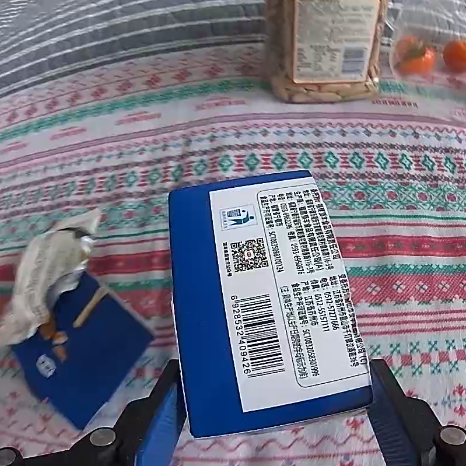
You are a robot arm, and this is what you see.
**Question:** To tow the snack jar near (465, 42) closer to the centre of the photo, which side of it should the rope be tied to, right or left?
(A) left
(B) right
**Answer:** (A)

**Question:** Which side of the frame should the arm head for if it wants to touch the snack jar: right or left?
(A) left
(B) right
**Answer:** (B)

